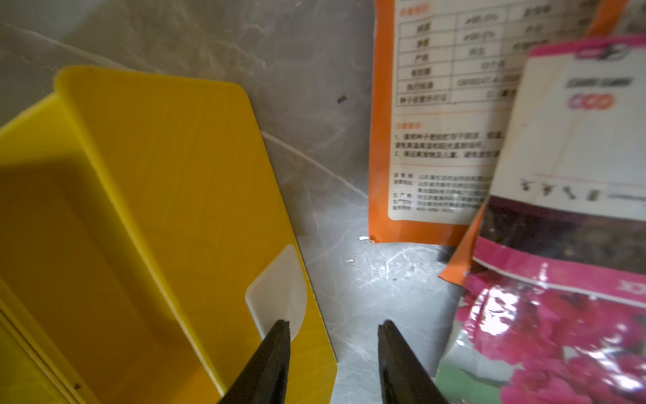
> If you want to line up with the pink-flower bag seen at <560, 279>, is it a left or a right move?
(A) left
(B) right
B
